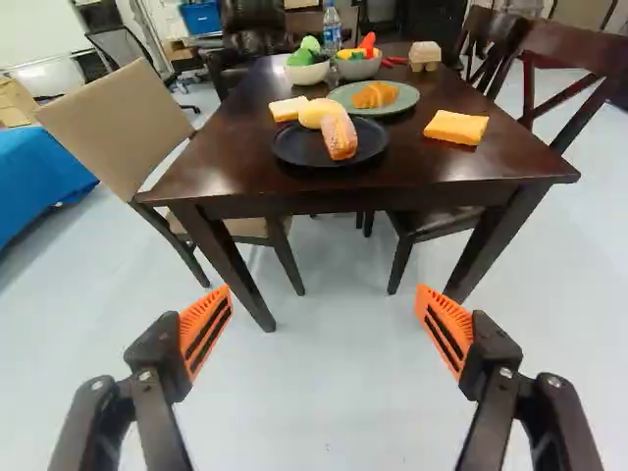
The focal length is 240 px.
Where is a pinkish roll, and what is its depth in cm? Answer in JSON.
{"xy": [339, 135], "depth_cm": 44.2}
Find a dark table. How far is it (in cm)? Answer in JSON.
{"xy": [222, 147], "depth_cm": 55.7}
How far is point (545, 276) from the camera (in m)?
1.071
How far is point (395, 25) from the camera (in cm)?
296.1
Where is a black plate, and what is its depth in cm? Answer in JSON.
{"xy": [286, 149], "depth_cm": 51.0}
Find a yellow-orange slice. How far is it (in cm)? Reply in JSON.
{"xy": [456, 126], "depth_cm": 49.7}
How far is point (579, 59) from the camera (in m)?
0.543
